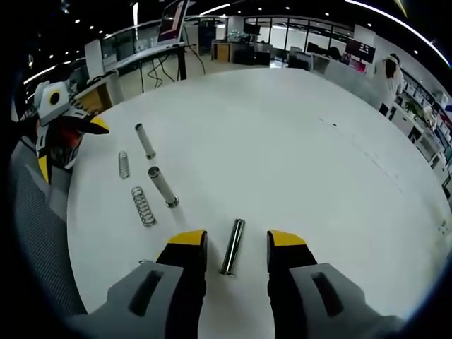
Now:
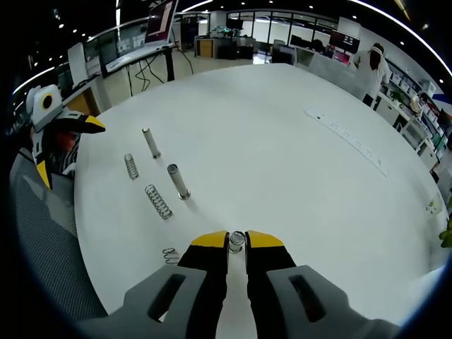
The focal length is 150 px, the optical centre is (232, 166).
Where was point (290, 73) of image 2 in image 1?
[305, 78]
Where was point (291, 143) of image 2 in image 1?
[302, 152]
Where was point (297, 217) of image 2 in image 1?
hidden
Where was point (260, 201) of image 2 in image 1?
[259, 219]
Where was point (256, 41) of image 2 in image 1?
[273, 47]
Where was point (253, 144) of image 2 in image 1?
[259, 150]
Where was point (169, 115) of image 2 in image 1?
[172, 114]
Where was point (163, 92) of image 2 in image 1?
[171, 91]
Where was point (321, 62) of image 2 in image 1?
[337, 69]
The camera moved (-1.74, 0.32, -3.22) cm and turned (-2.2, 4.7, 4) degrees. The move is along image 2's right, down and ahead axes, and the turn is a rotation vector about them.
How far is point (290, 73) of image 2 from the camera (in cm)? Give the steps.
Match in image 1: (305, 78)
Lens distortion: too large to triangulate
Estimated depth ≈ 64.2 cm
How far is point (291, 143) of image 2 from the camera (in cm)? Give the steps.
Match in image 1: (302, 152)
Lens distortion: too large to triangulate
Estimated depth ≈ 26.6 cm
